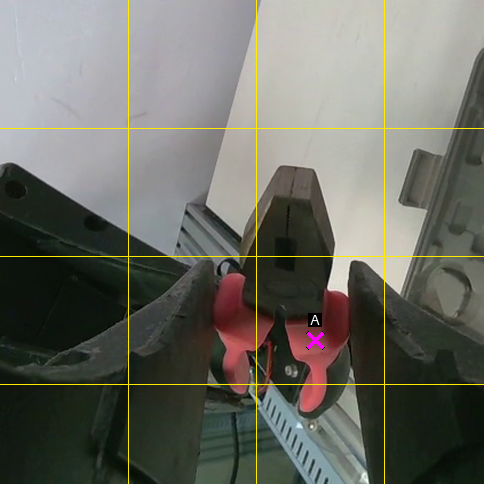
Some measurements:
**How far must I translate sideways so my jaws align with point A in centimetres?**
Right by 1.0 centimeters.

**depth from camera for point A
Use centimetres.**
~14.4 centimeters.

